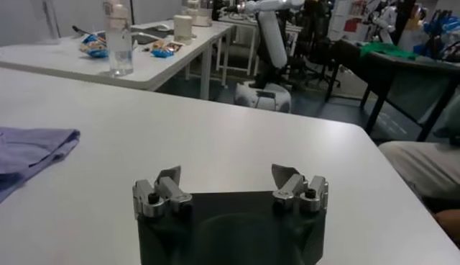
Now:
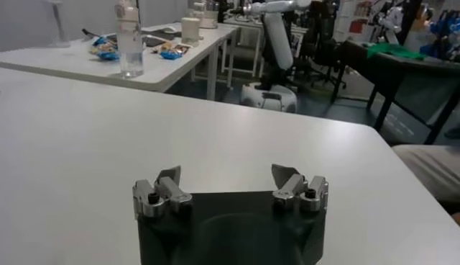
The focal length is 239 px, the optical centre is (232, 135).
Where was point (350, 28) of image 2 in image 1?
[345, 27]
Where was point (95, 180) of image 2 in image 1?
[78, 180]
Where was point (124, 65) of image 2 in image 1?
[113, 63]
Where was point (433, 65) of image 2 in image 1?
[424, 64]
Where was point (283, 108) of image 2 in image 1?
[277, 106]
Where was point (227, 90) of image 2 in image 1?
[221, 88]
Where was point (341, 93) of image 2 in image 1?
[335, 92]
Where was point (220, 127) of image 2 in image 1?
[208, 126]
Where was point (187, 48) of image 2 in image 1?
[180, 46]
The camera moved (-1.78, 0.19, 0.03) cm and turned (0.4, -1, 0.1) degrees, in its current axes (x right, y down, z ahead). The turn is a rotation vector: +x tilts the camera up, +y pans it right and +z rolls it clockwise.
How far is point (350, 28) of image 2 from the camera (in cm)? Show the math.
In image 1: (345, 27)
Lens distortion: small
Without the rotation = (345, 27) rotated by (-0.4, 1, -0.1) degrees = (350, 28)
Parallax in x = 350 − 350 = 0 px, too small to triangulate
Estimated depth ≈ 445.7 cm
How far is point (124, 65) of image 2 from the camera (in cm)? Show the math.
In image 1: (113, 63)
Lens distortion: small
Without the rotation = (113, 63) rotated by (-0.4, 1, -0.1) degrees = (118, 66)
Parallax in x = 118 − 124 = -6 px, too small to triangulate
Estimated depth ≈ 72.2 cm
